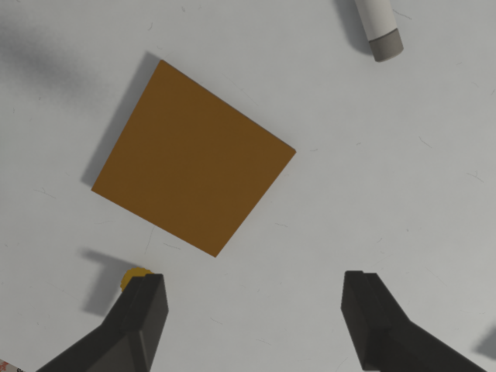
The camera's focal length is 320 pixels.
How far ahead of the fingertips is the tile, measured along the gripper's pointing direction?
A. 2.2 in
B. 1.5 in
C. 4.6 in
D. 3.1 in
Answer: D
I need the distance between the fingertips and the spot at pixel <249, 134>.
A. 1.2 in
B. 3.6 in
C. 2.1 in
Answer: B
Tell me whether the jaws would still fall short of the spot at pixel <400, 148> once pushed 6 in along their axis.
A. No
B. Yes
Answer: A
How far away from the fingertips is the spot at pixel <184, 188>?
A. 5.3 in
B. 2.4 in
C. 3.6 in
D. 1.6 in
Answer: C
sideways and vertical correction to aim the gripper at the tile?
A. right by 1.4 in, up by 1.0 in
B. right by 1.4 in, down by 1.0 in
C. left by 1.4 in, up by 1.0 in
D. left by 1.4 in, down by 1.0 in
Answer: C
Tell me if the spot at pixel <400, 148> is further right than the fingers.
A. No
B. Yes
Answer: B
